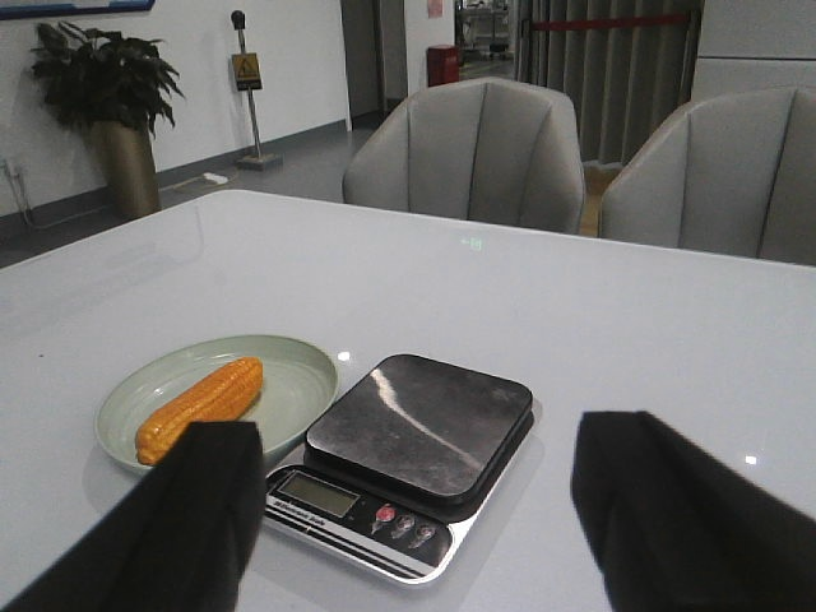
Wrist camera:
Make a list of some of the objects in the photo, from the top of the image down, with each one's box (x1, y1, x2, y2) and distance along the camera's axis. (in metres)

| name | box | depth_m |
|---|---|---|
| gray chair | [343, 78, 584, 233] | 1.242 |
| gray chair | [599, 88, 816, 265] | 1.041 |
| light green plate | [94, 335, 339, 472] | 0.577 |
| black digital kitchen scale | [265, 354, 533, 584] | 0.415 |

